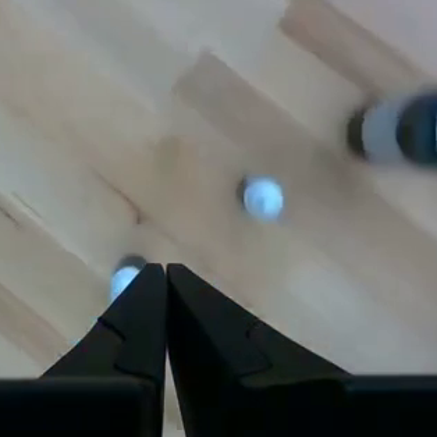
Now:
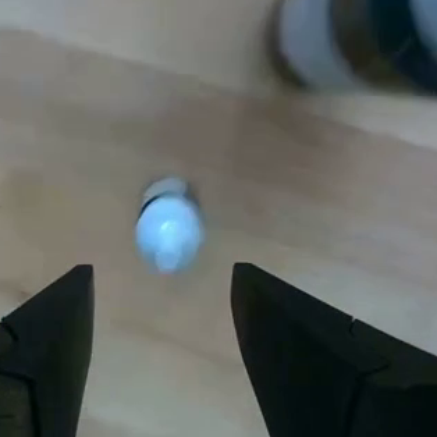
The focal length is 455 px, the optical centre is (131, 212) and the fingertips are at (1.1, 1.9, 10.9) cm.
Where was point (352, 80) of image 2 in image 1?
[401, 158]
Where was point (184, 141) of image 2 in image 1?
[282, 160]
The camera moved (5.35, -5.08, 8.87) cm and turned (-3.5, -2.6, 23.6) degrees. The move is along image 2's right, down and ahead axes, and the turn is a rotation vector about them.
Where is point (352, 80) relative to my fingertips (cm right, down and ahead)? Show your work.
Same point in image 1: (401, 158)
Lens distortion: small
With the camera's turn undone = (401, 158) rotated by (3.5, 2.6, -23.6) degrees = (381, 16)
Parallax in y = 16 - 80 = -64 px
Pixels from centre = 16 - 212 = -196 px
Depth = (focal length * move down - pixels from centre * move ahead) / parallax = (455 * (-5.08) - (-196) * 8.87) / (-64) = (-2311.4 - (-1738.52)) / (-64) = -572.88 / (-64) = 9.0 cm
Right of the camera = (x - centre x) * depth / focal length = (352 - 131) * 9.0 / 455 = 4.4 cm
Down from the camera = (y - centre y) * depth / focal length = (80 - 212) * 9.0 / 455 = -2.6 cm
From the fingertips = (right, down, depth) - fingertips = (4.4, -2.6, 9.0) - (1.1, 1.9, 10.9) = (3.3, -4.5, -1.9) cm
Between the fingers? no
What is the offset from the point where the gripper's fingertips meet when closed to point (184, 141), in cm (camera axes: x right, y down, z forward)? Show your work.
Same point in image 1: (282, 160)
Lens distortion: small
With the camera's turn undone = (282, 160) rotated by (3.5, 2.6, -23.6) degrees = (266, 69)
Parallax in x = 266 - 184 = 82 px
Pixels from centre = 266 - 131 = 135 px
Depth = (focal length * move right - pixels from centre * move ahead) / parallax = (455 * 5.35 - 135 * 8.87) / 82 = (2434.25 - 1197.45) / 82 = 1236.8 / 82 = 15.1 cm
Right of the camera = (x - centre x) * depth / focal length = (184 - 131) * 15.1 / 455 = 1.8 cm
Down from the camera = (y - centre y) * depth / focal length = (141 - 212) * 15.1 / 455 = -2.4 cm
From the fingertips = (right, down, depth) - fingertips = (1.8, -2.4, 15.1) - (1.1, 1.9, 10.9) = (0.7, -4.3, 4.2) cm
Between the fingers? no
